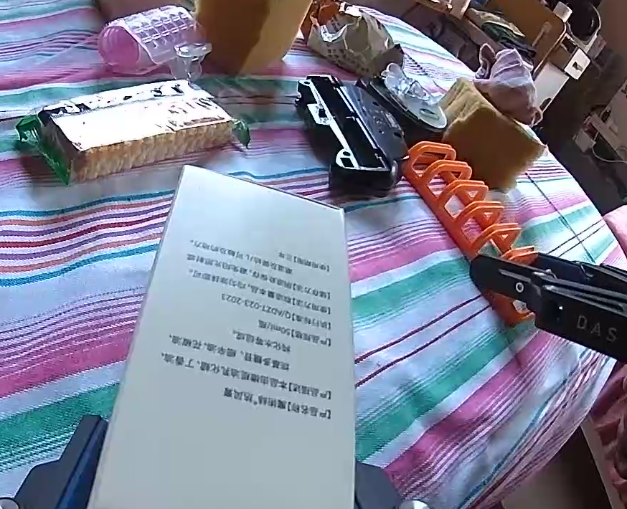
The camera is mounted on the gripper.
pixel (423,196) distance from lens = 27.0 cm.
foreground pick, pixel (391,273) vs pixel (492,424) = Pixel (492,424).
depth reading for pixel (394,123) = 26.7 cm.
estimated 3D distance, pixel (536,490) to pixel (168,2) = 105.8 cm.
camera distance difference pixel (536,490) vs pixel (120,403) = 71.9 cm.
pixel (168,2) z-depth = 27.8 cm.
